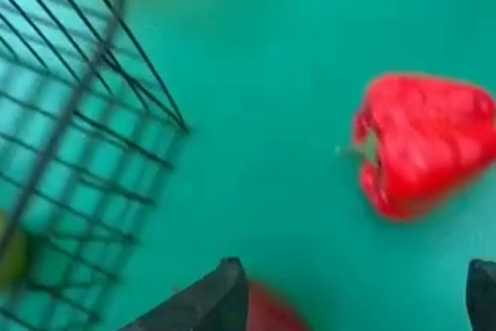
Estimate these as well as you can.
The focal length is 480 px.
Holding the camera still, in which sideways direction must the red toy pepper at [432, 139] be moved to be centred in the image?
left
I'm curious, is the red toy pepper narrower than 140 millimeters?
yes
